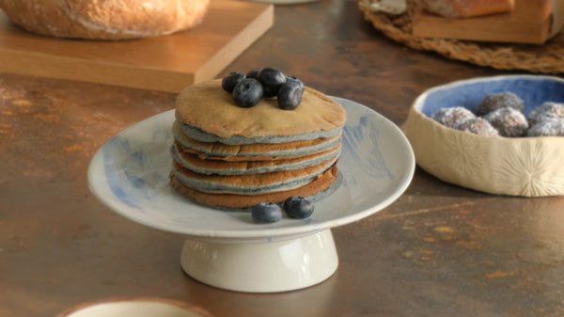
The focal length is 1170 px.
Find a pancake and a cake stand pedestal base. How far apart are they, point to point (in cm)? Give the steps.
Pancake: at (253, 148), depth: about 60.8 cm
Cake stand pedestal base: at (261, 261), depth: about 63.9 cm
Offset across the image: about 6.2 cm
Depth offset = 63.9 - 60.8 = 3.1 cm
Straight-line distance = sqrt(offset across the image^2 + depth offset^2) = sqrt(6.2^2 + 3.1^2) = 6.9 cm
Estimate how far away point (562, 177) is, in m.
0.762
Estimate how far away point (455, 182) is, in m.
0.783
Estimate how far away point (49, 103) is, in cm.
90.4
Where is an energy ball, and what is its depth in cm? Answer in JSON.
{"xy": [499, 103], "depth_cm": 83.0}
